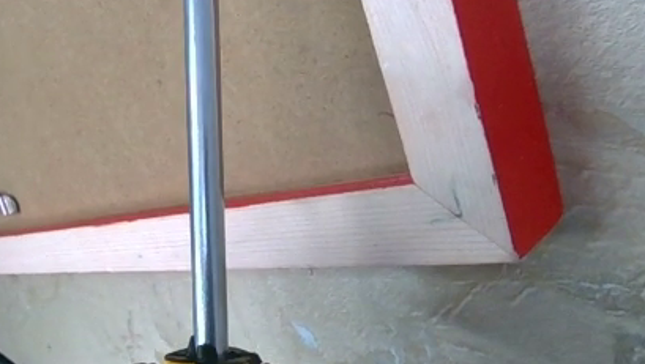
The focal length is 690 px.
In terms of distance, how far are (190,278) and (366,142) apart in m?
0.087

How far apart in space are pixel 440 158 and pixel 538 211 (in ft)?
0.064

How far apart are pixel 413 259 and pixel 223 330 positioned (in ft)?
0.133

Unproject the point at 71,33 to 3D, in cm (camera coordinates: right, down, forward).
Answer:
(-7.0, -4.2, 18.9)

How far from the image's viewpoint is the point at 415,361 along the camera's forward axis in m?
0.165

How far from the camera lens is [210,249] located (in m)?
0.118

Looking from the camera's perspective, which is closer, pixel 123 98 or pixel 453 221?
pixel 453 221

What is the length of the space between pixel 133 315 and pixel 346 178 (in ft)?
0.401

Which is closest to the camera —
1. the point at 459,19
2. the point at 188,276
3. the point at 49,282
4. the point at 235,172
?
the point at 459,19

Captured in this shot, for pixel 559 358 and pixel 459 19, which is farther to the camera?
pixel 559 358

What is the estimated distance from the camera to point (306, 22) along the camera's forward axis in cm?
15.0

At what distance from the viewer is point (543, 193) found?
12.6cm

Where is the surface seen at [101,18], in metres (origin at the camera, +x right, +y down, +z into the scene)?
(-0.058, -0.043, 0.179)

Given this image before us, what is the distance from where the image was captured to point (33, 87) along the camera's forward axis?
0.692 feet

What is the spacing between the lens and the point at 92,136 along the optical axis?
20.3 centimetres

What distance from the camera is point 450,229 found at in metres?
0.128

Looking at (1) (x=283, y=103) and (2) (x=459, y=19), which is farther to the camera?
(1) (x=283, y=103)

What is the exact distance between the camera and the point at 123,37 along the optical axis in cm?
17.7

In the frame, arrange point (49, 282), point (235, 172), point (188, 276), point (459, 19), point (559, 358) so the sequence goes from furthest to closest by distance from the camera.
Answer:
1. point (49, 282)
2. point (188, 276)
3. point (235, 172)
4. point (559, 358)
5. point (459, 19)

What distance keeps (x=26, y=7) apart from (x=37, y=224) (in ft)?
0.289

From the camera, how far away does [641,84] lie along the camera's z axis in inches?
4.58

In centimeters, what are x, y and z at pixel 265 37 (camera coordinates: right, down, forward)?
(-1.3, -3.2, 15.8)

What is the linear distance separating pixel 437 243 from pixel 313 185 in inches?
1.70
